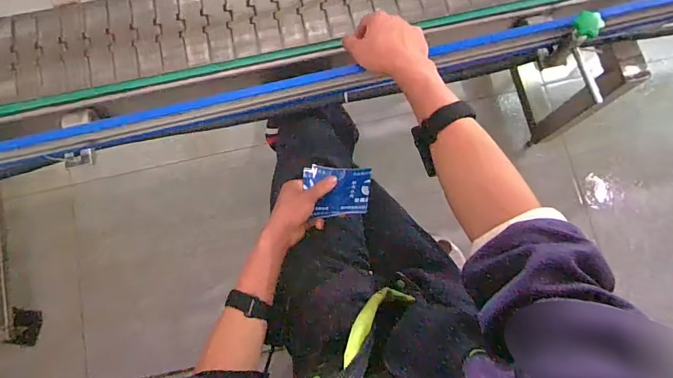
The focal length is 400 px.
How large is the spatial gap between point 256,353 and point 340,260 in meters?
0.189

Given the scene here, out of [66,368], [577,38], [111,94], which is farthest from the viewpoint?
[66,368]

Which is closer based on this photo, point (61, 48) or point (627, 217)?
point (61, 48)

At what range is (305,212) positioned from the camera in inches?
22.95

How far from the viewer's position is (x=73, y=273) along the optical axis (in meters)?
1.339

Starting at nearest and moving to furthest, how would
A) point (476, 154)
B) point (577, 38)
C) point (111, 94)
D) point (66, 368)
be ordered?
1. point (476, 154)
2. point (577, 38)
3. point (111, 94)
4. point (66, 368)

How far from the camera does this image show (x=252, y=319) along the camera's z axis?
53.1 centimetres

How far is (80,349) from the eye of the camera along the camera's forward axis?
1297 mm

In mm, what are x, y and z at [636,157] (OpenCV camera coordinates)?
(972, -103, 1293)

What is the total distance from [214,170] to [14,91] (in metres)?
0.718

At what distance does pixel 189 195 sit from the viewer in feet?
4.493

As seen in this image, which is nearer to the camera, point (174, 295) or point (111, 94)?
point (111, 94)

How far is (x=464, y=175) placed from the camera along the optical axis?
439mm

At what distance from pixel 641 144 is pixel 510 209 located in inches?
48.16

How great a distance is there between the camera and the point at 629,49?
31.81 inches

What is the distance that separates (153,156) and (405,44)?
113.8 centimetres

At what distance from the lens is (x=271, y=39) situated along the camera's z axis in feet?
2.125

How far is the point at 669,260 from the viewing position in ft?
3.994

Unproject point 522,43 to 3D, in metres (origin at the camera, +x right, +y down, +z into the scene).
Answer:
(0.280, -0.220, 0.602)

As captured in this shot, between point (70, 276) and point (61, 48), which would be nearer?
point (61, 48)

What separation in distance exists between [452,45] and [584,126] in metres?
0.938

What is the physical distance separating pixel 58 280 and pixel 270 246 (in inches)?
45.96

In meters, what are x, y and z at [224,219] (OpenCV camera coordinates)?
(-0.378, 0.103, 1.343)
